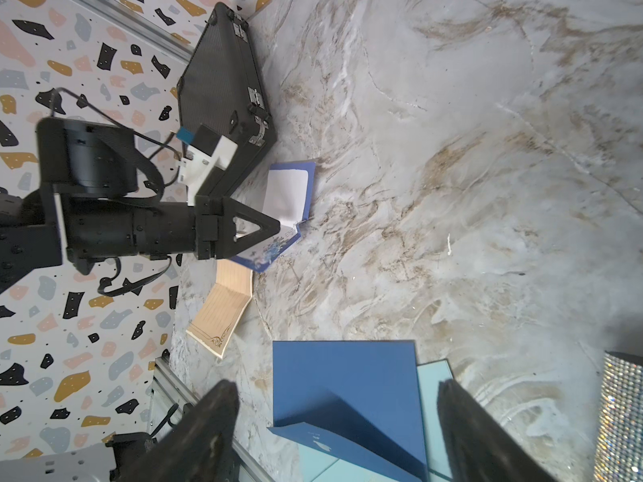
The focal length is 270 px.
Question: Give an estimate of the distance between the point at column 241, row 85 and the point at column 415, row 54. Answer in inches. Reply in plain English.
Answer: Straight-line distance, the point at column 241, row 85 to the point at column 415, row 54: 10.7 inches.

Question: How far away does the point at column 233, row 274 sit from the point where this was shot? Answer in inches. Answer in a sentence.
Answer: The estimated depth of the point at column 233, row 274 from the camera is 19.1 inches.

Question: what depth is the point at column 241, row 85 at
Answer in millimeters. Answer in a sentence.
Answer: Measured from the camera, the point at column 241, row 85 is 428 millimeters away.

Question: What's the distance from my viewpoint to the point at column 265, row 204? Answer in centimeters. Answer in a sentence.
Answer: The point at column 265, row 204 appears at a camera distance of 44.3 centimeters.

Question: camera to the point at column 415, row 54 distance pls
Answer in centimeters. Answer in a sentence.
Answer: The camera is separated from the point at column 415, row 54 by 27.8 centimeters.

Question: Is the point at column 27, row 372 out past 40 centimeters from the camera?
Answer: yep

